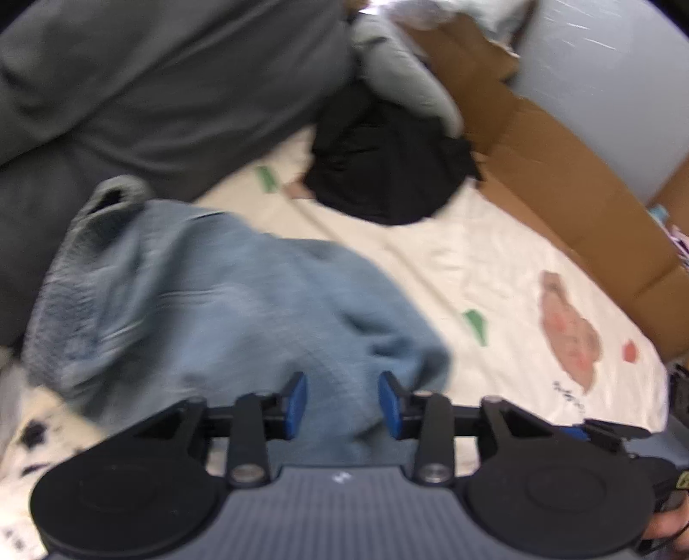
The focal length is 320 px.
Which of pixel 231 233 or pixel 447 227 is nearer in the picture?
pixel 231 233

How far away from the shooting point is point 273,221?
0.436 metres

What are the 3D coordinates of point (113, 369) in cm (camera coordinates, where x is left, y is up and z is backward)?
(18.7, -5.7, -19.7)

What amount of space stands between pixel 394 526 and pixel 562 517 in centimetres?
3.2

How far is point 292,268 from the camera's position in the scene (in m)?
0.224

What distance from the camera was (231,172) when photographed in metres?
0.435

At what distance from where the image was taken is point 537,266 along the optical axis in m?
0.528

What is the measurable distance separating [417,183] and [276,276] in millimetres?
357

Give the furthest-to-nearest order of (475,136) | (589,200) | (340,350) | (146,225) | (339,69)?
(475,136), (589,200), (339,69), (146,225), (340,350)

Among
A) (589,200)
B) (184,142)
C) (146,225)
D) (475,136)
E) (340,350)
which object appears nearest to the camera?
(340,350)

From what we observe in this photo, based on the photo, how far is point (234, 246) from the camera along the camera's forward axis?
0.224m

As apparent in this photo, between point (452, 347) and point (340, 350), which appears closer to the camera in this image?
point (340, 350)

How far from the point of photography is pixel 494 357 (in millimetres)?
411

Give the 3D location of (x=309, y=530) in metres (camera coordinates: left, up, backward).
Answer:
(0.006, -0.039, -0.042)

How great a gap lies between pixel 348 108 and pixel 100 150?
15.35 inches

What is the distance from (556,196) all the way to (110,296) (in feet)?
2.757

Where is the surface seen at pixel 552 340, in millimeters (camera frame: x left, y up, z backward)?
(-357, -72, -451)

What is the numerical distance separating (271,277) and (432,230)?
0.348 meters

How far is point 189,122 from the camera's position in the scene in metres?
0.316

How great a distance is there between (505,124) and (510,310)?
46.5 cm

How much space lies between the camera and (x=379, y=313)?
231 mm

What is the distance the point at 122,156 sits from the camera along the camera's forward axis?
270 mm
